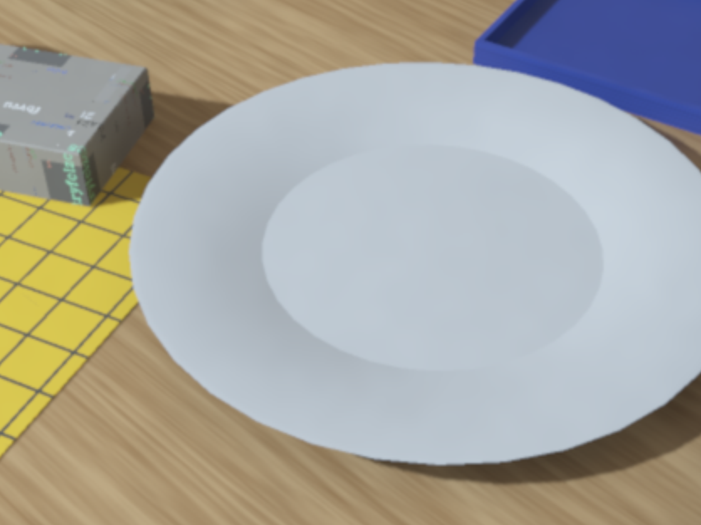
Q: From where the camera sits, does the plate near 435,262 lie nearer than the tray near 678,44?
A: yes
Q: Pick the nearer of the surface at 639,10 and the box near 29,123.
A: the box near 29,123
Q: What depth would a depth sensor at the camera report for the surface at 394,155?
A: 53 centimeters
